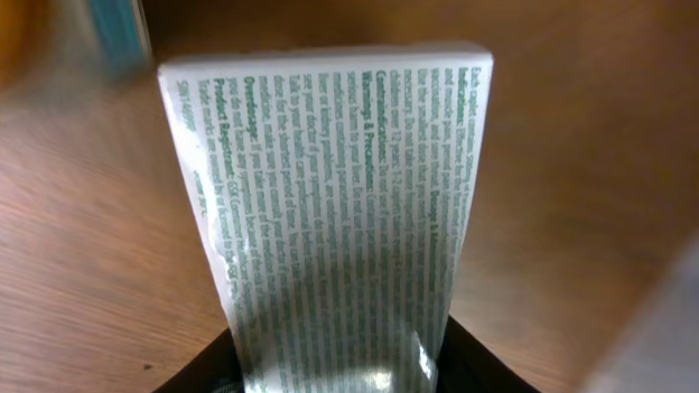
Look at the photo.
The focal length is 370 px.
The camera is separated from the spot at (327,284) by 7cm.
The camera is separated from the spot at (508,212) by 14cm.
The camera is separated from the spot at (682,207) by 15cm.
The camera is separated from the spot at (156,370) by 14cm.
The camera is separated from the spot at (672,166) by 14cm.
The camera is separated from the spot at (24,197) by 11cm.
